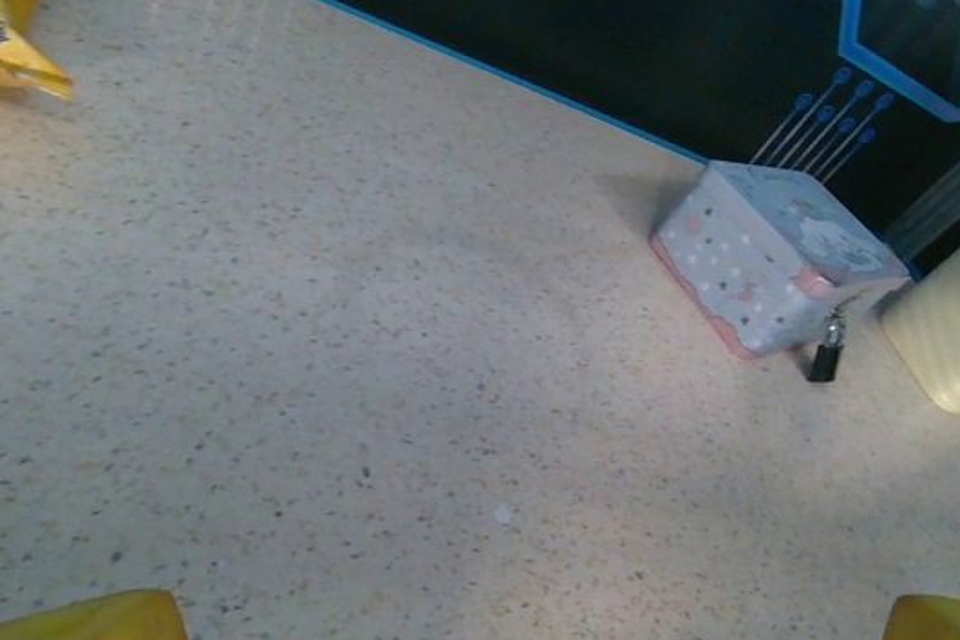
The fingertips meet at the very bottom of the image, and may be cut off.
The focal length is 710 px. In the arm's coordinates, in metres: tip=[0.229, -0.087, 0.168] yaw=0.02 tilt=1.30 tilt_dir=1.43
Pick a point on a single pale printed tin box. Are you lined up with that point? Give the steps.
Single pale printed tin box: pixel (765, 266)
Where the gripper would land, going straight down: below the image
Gap right in the image ~ 0.236 m
Gap up in the image ~ 0.348 m
Image right, in the arm's axes = (cos(yaw), sin(yaw)) = (cos(0.02), sin(0.02)) = (1.000, 0.020)
Image up, in the arm's axes = (-sin(yaw), cos(yaw)) = (-0.020, 1.000)
Move = gap right * image right + gap up * image up = 0.236 * (1.000, 0.020) + 0.348 * (-0.020, 1.000) = (0.229, 0.353) m
New position = tip + move = (0.229, -0.087) + (0.229, 0.353) = (0.458, 0.266) m
Distance to move = sqrt(0.229**2 + 0.353**2) = 0.421 m
Lined up (within 0.02 m)? 0.421 >= 0.02, so no
